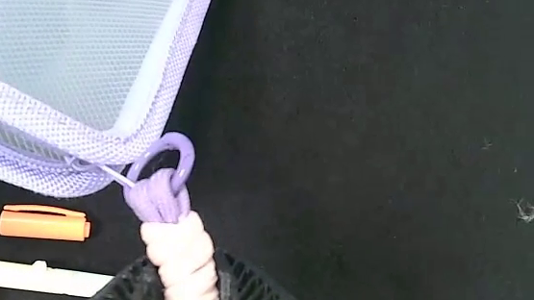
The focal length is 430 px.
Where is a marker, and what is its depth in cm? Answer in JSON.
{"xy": [39, 222], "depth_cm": 20.9}
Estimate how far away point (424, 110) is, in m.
0.27
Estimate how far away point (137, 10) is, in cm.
22.3
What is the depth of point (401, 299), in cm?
26.5
